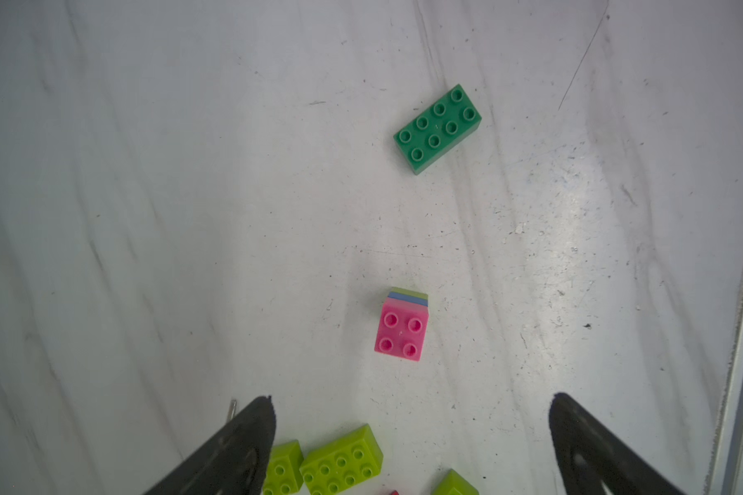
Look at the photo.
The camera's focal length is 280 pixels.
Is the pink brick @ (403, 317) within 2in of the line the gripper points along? yes
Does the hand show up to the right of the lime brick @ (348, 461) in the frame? yes
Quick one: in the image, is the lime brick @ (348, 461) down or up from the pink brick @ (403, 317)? down
